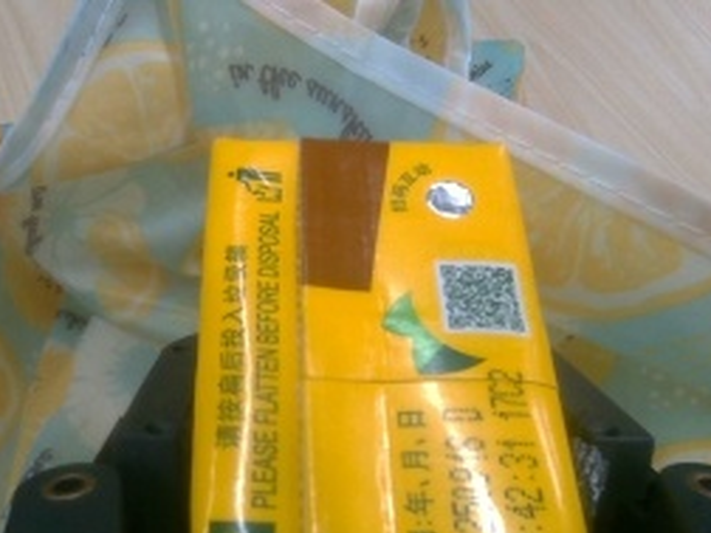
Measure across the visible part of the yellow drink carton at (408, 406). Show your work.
Real size ~ 4.2 cm
Edges: (196, 406), (562, 406)
Size in pixels = 562 - 196 = 366 px
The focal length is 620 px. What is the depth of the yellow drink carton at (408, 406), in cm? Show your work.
Depth = focal length * real size / size in pixels = 620 * 4.2 / 366 = 7.1 cm
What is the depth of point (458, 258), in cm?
7.7
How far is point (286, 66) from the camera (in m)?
0.10
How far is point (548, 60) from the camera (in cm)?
25.9
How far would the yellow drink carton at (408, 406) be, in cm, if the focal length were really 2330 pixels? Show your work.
Depth = focal length * real size / size in pixels = 2330 * 4.2 / 366 = 26.7 cm
